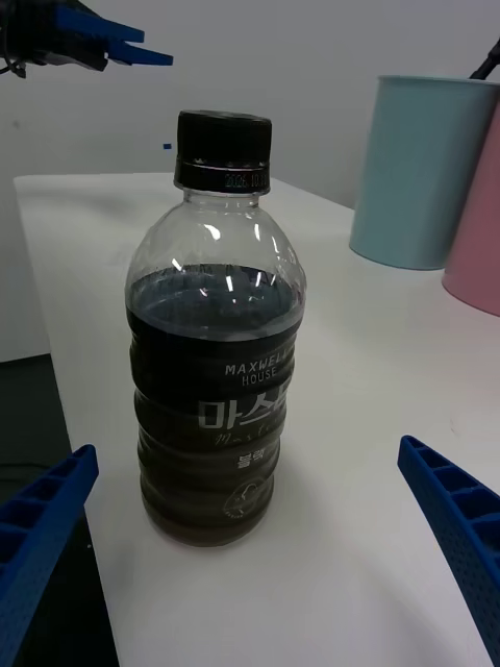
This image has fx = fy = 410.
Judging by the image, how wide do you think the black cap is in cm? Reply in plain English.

Width-wise, the black cap comes in at 2.9 cm.

